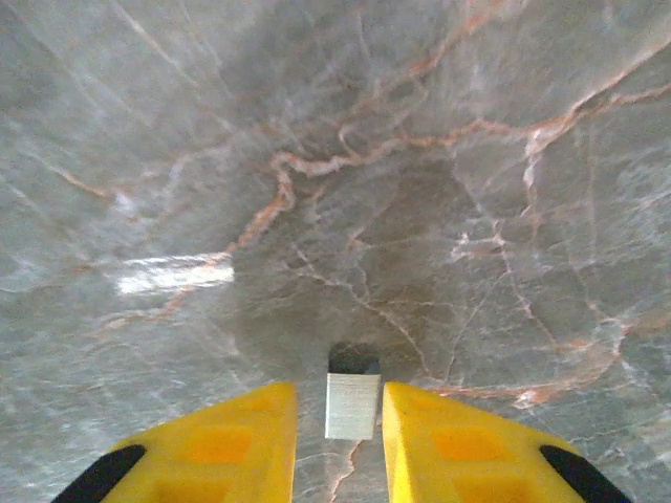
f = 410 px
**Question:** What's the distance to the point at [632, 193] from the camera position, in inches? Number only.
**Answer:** 3

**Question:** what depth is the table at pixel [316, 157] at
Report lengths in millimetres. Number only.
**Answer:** 79

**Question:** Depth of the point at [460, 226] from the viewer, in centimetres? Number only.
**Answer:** 8

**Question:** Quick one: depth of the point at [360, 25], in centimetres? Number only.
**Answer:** 7

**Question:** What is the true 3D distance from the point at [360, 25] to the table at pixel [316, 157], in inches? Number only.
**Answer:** 1

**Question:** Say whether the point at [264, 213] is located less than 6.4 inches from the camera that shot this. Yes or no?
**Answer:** Yes

